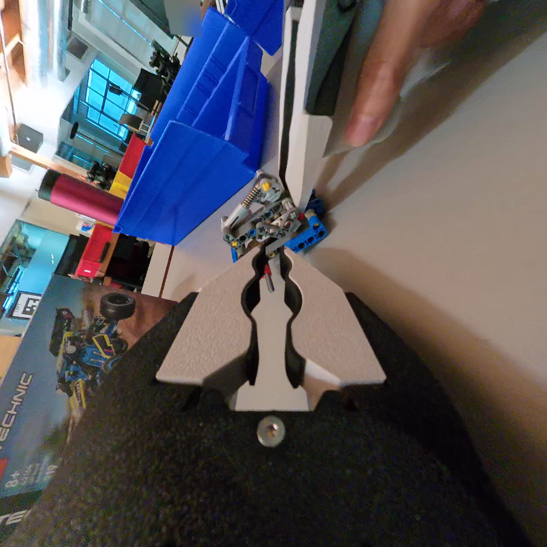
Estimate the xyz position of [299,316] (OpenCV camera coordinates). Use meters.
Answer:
(0.010, 0.016, 0.085)

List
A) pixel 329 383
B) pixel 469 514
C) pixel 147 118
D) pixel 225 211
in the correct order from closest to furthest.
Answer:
1. pixel 469 514
2. pixel 329 383
3. pixel 225 211
4. pixel 147 118

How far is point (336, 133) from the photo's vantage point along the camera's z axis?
0.125 metres

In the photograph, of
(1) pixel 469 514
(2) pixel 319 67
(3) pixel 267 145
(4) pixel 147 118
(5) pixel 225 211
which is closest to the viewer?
(1) pixel 469 514

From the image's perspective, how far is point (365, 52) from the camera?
0.336 ft

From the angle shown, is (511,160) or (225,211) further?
(225,211)

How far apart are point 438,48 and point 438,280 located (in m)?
0.149

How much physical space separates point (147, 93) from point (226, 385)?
13.697 ft

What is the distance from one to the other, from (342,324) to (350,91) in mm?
113

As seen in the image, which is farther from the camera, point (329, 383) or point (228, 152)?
point (228, 152)

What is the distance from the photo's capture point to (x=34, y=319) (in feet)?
0.752

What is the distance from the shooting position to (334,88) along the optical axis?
0.101m

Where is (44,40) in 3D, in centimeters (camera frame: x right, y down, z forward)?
(-433.8, -441.3, 433.8)

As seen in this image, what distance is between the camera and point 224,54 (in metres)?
0.324

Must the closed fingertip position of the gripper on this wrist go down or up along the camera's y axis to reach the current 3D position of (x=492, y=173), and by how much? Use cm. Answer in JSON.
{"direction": "up", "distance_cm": 3.0}

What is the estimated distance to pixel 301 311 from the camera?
3.44 inches

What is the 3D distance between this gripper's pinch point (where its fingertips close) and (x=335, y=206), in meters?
0.058

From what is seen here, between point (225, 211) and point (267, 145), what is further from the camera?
point (225, 211)

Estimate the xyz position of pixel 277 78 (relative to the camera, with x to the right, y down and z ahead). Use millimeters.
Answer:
(5, -277, 325)

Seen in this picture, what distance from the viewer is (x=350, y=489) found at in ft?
0.138

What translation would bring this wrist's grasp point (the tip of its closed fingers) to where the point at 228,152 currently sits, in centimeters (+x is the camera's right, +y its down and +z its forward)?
(-4.8, -11.4, 9.1)

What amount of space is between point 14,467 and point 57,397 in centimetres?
5.2

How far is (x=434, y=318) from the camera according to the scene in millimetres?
101

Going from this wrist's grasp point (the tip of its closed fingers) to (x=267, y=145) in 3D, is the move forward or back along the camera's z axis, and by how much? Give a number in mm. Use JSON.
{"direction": "forward", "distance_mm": 127}

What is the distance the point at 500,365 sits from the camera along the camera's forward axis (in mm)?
82

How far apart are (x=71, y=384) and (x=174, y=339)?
0.804 feet
